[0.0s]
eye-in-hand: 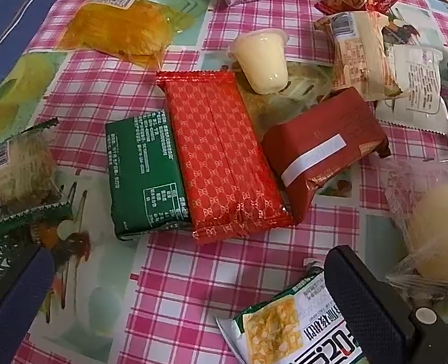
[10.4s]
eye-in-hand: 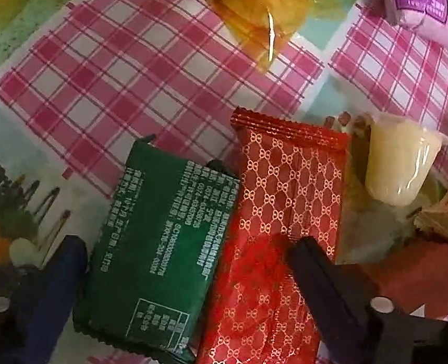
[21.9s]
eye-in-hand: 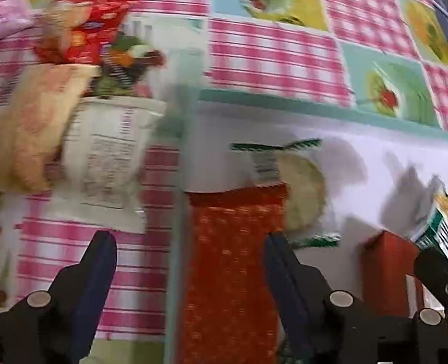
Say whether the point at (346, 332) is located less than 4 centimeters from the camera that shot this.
no
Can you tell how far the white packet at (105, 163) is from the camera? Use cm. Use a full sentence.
From the viewpoint of this photo, the white packet at (105, 163) is 18 centimeters away.
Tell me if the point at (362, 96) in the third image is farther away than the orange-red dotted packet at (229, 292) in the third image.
yes
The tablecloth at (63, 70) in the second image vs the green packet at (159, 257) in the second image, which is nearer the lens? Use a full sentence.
In the depth comparison of the tablecloth at (63, 70) in the second image and the green packet at (159, 257) in the second image, the closer one is the green packet.
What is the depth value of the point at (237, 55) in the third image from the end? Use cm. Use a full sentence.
From where the picture was taken, the point at (237, 55) in the third image from the end is about 21 centimeters away.
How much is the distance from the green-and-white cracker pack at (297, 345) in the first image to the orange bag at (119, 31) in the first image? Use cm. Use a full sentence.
The actual distance between the green-and-white cracker pack at (297, 345) in the first image and the orange bag at (119, 31) in the first image is close to 24 centimeters.
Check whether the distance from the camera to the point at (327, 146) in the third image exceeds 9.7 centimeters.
yes
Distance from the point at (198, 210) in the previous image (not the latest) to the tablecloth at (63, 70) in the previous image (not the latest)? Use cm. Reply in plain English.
Straight-line distance, the tablecloth at (63, 70) in the previous image (not the latest) to the point at (198, 210) in the previous image (not the latest): 9 centimeters.
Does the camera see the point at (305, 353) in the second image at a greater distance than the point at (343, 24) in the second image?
no
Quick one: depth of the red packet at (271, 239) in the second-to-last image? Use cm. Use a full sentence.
The camera sees the red packet at (271, 239) in the second-to-last image at a depth of 12 centimeters.
